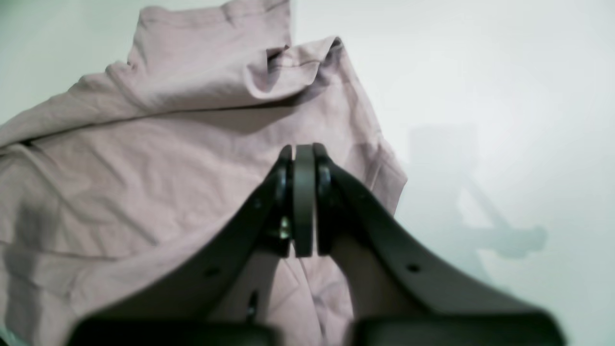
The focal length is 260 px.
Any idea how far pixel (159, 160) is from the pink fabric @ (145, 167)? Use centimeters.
That's roughly 1.6 cm.
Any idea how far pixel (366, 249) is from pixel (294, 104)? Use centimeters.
That's roughly 19.8 cm.
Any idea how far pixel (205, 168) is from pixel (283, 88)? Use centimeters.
That's roughly 10.3 cm.
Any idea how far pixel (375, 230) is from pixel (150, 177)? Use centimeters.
That's roughly 25.4 cm.
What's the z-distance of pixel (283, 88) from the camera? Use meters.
Pixel (283, 88) sits about 0.233 m away.
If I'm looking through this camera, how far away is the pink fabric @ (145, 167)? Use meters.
That's 0.257 m.
